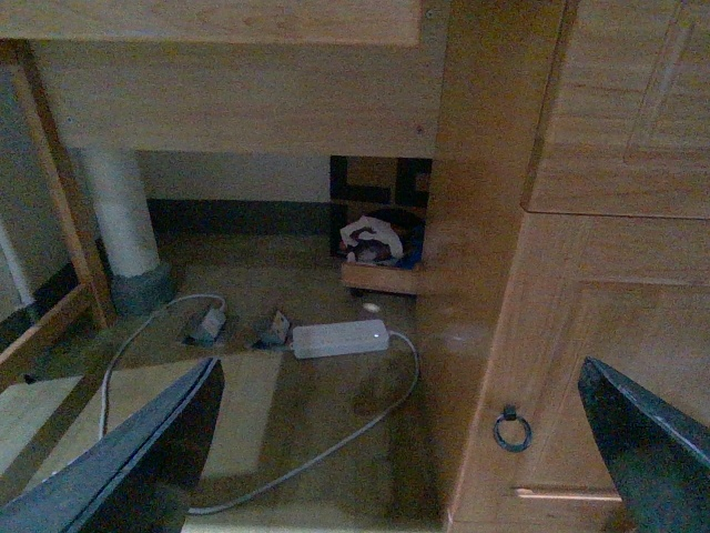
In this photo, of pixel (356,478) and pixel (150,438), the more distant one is pixel (356,478).
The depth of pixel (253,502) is 68.1 cm.
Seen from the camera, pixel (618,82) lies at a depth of 31.1 cm.
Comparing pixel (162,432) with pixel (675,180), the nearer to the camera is pixel (162,432).
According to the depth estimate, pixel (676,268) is 39.1 cm from the camera.
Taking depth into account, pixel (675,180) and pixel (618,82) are 9.8 cm apart.
